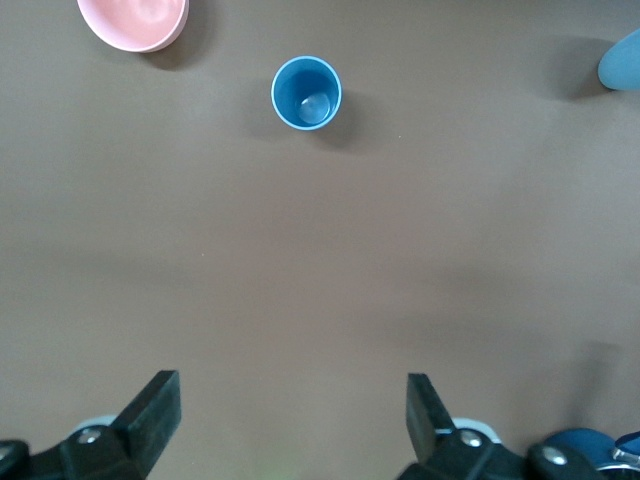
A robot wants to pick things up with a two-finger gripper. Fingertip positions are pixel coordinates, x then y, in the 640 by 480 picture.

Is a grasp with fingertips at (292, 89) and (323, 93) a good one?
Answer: No

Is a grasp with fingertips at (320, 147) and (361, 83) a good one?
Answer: No

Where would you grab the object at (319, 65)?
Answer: [[275, 117], [340, 75]]

